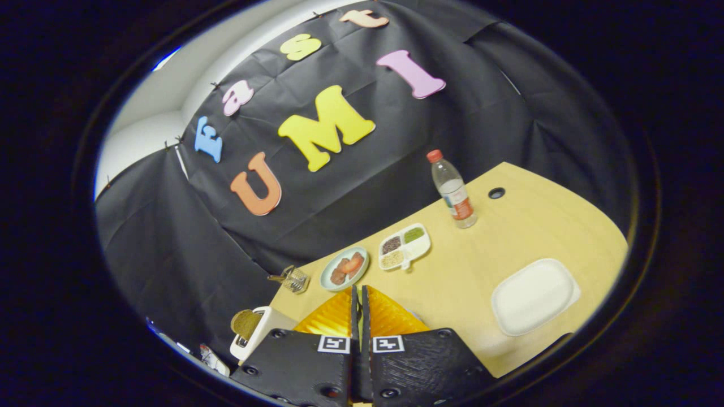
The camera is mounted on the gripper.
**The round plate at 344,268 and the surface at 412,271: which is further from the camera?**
round plate at 344,268

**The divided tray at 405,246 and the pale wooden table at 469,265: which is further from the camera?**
divided tray

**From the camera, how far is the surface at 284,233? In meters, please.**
0.908

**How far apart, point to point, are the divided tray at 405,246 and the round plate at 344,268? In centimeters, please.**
23.1

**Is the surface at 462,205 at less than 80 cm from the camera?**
Yep

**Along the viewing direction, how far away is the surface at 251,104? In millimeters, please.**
645

